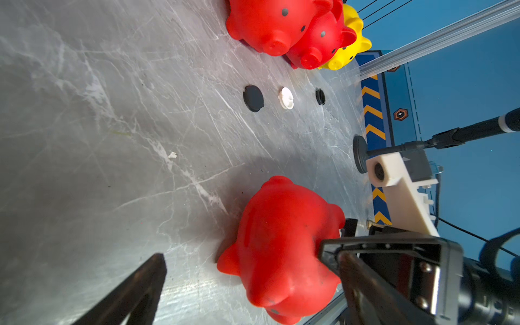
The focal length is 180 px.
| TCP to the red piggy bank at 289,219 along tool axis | 5.3 centimeters |
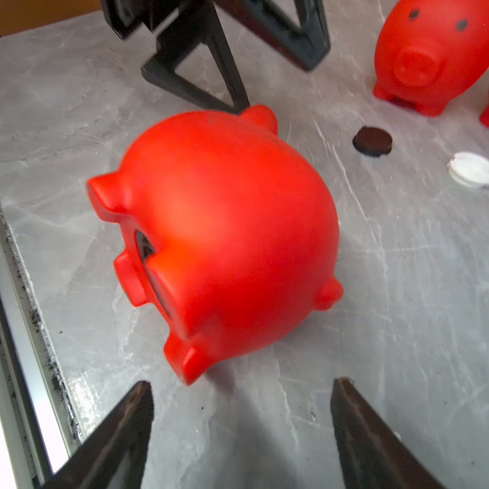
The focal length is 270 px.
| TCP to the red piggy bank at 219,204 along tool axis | 2.3 centimeters |
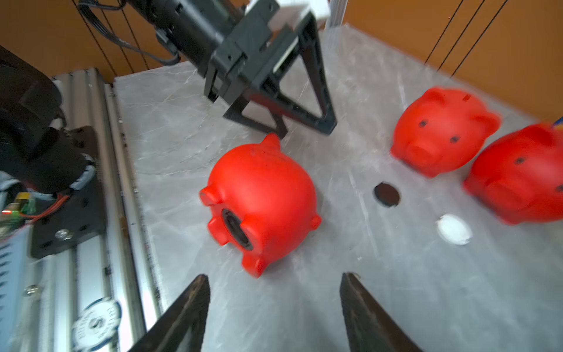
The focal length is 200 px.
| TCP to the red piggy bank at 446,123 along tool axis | 17.7 centimeters |
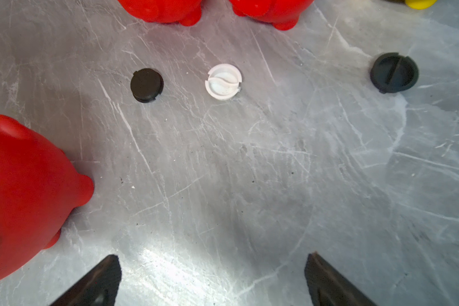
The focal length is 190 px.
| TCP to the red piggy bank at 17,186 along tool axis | 3.7 centimeters |
